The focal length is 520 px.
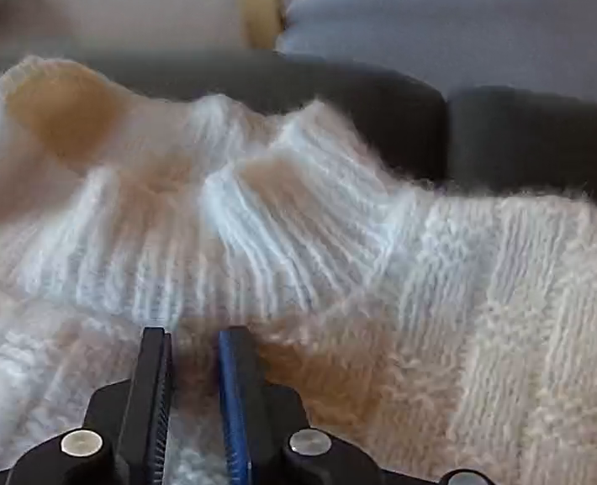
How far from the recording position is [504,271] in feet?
0.457

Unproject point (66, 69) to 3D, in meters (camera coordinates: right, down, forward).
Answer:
(-0.085, -0.065, 0.172)

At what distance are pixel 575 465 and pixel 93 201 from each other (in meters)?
0.154

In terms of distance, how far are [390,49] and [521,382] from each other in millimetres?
319

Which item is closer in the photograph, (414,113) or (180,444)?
(180,444)

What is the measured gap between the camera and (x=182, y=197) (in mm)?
155

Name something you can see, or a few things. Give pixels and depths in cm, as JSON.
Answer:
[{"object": "sweater", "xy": [542, 292], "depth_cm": 13.2}]

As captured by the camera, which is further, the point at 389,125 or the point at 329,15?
the point at 329,15

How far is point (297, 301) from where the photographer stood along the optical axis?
5.36 inches

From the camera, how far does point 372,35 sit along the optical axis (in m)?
0.395

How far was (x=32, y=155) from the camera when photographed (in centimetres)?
15.9

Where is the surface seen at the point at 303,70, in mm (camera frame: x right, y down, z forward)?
(4, -78, 228)

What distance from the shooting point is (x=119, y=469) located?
69 millimetres

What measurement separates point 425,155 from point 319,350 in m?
0.105

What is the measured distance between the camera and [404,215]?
5.98 inches

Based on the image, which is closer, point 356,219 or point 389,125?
point 356,219

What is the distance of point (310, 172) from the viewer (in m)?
0.155

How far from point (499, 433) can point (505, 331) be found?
2.7cm
